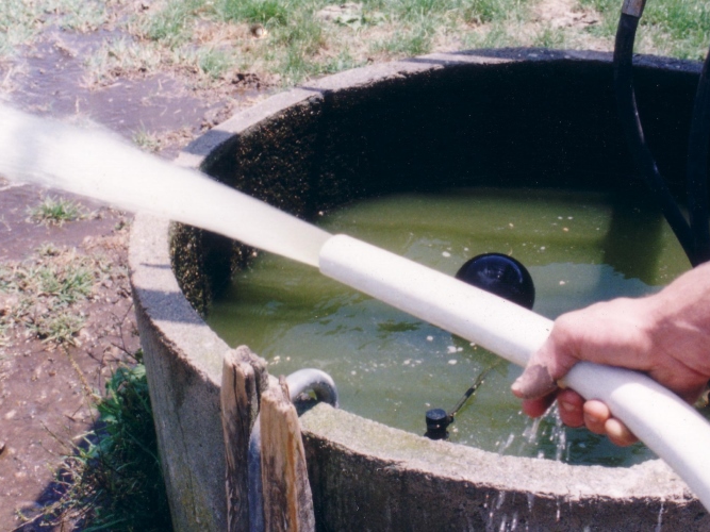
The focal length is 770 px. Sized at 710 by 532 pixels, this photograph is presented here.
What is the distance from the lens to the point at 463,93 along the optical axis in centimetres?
362

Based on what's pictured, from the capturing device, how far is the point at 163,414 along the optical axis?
2.04 meters

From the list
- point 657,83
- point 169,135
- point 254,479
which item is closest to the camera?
point 254,479

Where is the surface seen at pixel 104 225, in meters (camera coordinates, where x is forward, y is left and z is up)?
(3.95, 1.28, 0.21)

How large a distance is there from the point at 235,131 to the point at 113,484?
1.36 metres

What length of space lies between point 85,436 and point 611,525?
2005 mm

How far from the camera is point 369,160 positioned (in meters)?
3.70

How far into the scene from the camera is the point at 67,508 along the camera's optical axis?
8.41ft

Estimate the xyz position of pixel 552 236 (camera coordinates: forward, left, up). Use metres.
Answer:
(3.52, -0.91, 0.13)

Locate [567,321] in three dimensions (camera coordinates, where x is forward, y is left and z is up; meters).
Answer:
(1.33, -0.37, -0.10)

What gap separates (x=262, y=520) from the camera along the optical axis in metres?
1.45

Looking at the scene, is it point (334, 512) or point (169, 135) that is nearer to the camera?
point (334, 512)

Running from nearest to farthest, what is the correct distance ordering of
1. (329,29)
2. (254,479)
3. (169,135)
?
1. (254,479)
2. (169,135)
3. (329,29)

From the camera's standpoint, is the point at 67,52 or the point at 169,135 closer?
the point at 169,135

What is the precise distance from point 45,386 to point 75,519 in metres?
0.71

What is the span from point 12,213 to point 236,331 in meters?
1.78

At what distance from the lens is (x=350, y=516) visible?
1631 millimetres

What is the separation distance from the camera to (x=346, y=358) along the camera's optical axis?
2952 millimetres

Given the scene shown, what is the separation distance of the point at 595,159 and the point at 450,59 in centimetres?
88

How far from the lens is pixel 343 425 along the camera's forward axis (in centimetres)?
160

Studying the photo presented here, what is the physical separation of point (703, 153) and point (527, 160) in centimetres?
134

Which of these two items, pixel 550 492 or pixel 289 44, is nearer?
pixel 550 492

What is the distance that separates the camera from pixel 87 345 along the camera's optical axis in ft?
10.6
